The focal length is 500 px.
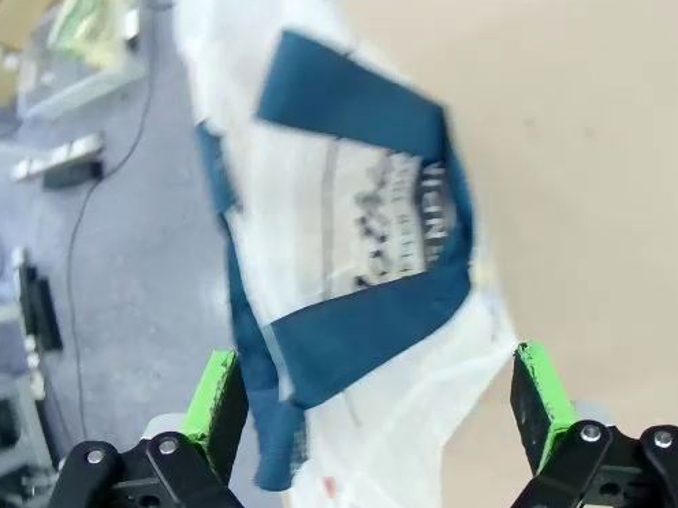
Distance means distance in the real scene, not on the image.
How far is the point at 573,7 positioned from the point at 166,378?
1.561 metres

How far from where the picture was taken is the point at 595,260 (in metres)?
0.411

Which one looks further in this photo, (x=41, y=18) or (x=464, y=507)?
(x=41, y=18)

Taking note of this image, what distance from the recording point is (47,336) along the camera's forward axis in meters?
1.686

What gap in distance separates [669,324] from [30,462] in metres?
2.088

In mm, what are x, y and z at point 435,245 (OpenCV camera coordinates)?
(58, -5, 294)

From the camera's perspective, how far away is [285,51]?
0.595 feet

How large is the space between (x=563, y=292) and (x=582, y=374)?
82mm

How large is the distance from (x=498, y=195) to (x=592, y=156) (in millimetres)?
98

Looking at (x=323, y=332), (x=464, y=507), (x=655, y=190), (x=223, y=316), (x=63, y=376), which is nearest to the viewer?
(x=323, y=332)

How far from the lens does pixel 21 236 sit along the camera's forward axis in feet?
5.833

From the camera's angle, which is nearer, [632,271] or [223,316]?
[632,271]

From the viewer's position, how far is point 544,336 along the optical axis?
42.7cm

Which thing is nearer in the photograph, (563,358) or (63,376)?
(563,358)

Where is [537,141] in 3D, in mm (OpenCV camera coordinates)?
(181, -103, 421)

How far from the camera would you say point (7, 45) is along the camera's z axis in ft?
4.812

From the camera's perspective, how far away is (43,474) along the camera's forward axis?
1595 mm

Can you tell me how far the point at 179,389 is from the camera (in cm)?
154.7

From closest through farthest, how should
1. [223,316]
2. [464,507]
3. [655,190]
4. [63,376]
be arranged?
[655,190] → [464,507] → [223,316] → [63,376]

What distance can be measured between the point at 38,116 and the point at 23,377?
1.033 metres

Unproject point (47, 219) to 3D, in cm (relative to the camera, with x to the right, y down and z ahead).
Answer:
(-115.3, -13.0, 172.1)

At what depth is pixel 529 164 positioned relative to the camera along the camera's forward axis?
1.391ft

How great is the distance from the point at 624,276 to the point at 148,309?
58.56 inches
